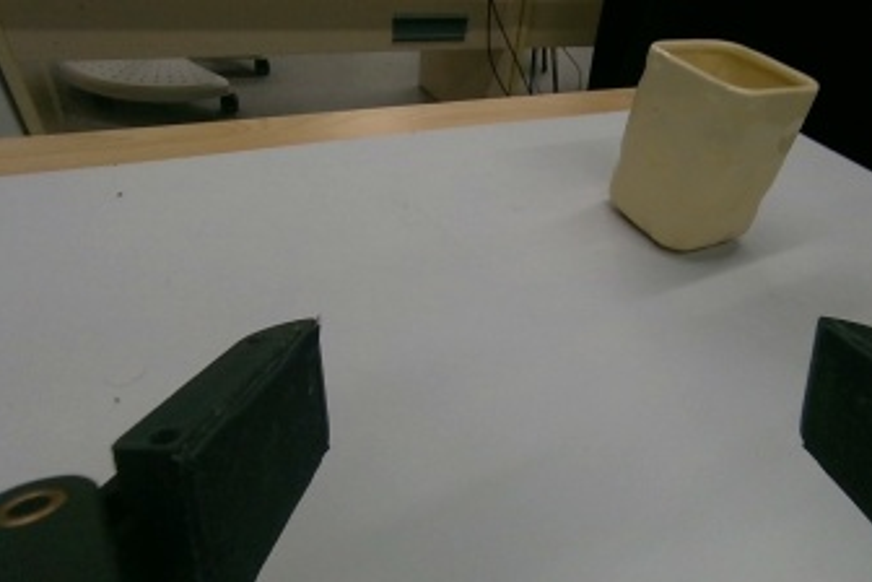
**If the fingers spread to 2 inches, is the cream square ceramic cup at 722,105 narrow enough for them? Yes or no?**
No.

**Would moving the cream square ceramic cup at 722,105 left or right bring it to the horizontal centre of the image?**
left

